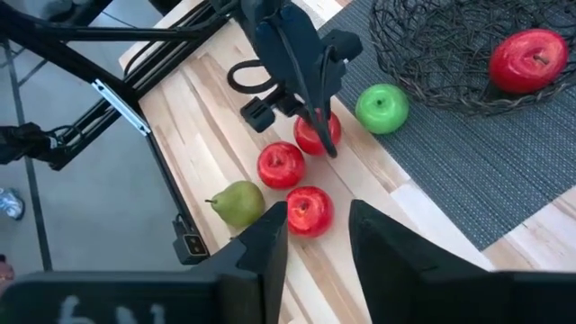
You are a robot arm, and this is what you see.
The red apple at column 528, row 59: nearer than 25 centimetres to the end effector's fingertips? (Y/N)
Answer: N
